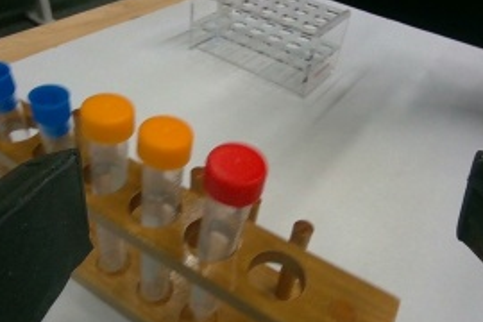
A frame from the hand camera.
**Question:** Panning which way, right or left, would be sensible if you want the wooden test-tube rack at x=319, y=321 centred in the shot?
**Answer:** right

**Question:** Would a gripper starting at the left edge of the image have more or less risk of hitting the wooden test-tube rack at x=319, y=321 than one at the right edge?
**Answer:** less

